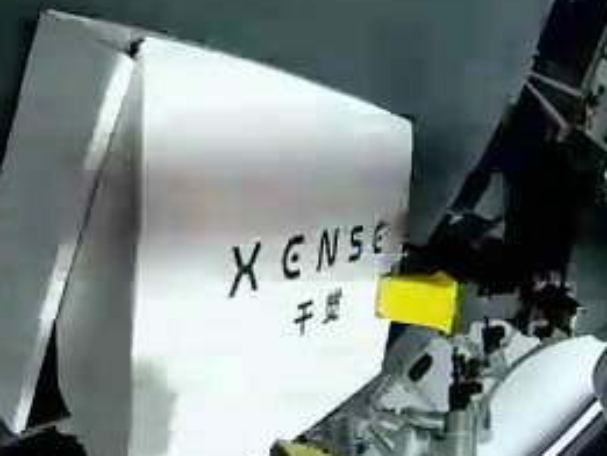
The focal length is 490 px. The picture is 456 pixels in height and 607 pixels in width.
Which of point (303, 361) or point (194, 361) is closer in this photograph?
point (194, 361)

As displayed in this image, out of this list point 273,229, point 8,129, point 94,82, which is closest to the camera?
point 94,82

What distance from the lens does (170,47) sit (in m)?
0.102

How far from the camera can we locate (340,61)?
24.7cm

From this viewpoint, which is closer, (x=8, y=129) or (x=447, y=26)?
(x=8, y=129)

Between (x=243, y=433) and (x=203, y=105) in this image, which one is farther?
(x=243, y=433)

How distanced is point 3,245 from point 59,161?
0.044 meters

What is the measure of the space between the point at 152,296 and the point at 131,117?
0.139 feet

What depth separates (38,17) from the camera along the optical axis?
0.110 meters

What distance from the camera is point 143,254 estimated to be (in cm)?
10.6

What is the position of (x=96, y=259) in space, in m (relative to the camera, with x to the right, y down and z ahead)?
(-0.050, 0.007, 0.112)

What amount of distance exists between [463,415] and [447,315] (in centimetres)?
137.6

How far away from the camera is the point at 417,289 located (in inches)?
9.39

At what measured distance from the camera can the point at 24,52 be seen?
0.369ft

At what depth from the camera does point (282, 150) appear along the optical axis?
14.7 centimetres

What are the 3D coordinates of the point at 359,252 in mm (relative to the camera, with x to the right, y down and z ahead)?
(25, 10, 215)

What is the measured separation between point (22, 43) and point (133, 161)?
0.171 feet

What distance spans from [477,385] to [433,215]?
40.09 inches

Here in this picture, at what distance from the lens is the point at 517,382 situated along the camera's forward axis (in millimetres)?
4552

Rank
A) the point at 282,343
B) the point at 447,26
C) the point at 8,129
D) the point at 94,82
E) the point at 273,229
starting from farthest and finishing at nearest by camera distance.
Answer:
the point at 447,26 → the point at 282,343 → the point at 273,229 → the point at 8,129 → the point at 94,82

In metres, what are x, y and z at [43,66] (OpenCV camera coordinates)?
(-0.064, -0.044, 0.110)

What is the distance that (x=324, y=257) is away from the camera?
18.5 centimetres

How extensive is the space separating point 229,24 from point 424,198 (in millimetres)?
431
